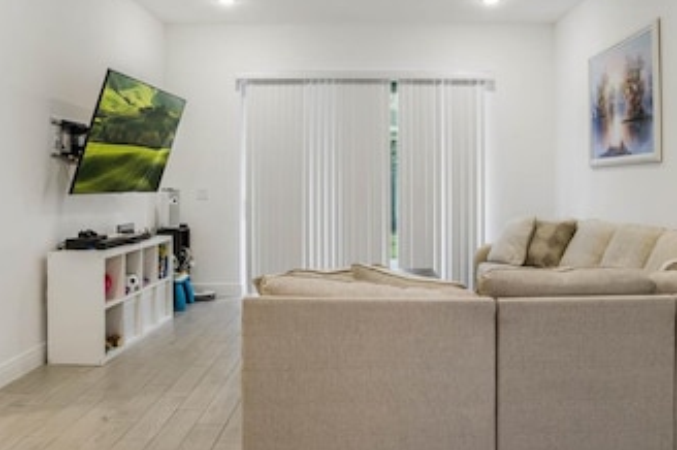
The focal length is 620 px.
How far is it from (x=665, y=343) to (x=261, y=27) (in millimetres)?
5071

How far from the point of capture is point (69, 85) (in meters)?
4.30

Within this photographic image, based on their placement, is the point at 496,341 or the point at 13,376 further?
the point at 13,376

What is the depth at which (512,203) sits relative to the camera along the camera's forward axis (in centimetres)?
617

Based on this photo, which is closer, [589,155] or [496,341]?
[496,341]

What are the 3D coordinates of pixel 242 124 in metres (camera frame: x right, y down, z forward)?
(-0.96, -1.02, 6.25)

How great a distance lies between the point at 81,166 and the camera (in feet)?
13.2

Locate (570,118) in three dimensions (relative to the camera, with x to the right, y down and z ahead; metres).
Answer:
(2.15, -0.99, 5.61)

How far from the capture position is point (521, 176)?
242 inches

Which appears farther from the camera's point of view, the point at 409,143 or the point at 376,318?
the point at 409,143

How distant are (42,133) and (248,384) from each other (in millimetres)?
2688

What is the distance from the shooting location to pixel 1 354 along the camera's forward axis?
144 inches

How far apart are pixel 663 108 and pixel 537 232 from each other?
5.15 feet

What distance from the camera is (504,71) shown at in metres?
6.09

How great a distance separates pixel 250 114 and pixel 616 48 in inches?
135

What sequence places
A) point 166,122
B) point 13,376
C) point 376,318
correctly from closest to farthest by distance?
1. point 376,318
2. point 13,376
3. point 166,122

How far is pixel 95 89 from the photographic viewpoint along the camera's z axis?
4707mm

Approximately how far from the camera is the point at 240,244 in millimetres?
6317

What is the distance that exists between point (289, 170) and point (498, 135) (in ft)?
6.97

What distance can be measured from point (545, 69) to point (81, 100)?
429 centimetres

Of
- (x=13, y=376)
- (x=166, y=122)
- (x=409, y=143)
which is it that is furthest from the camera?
(x=409, y=143)

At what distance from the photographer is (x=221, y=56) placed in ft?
20.3

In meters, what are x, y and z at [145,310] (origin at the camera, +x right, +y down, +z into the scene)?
(-1.49, 0.65, 4.92)
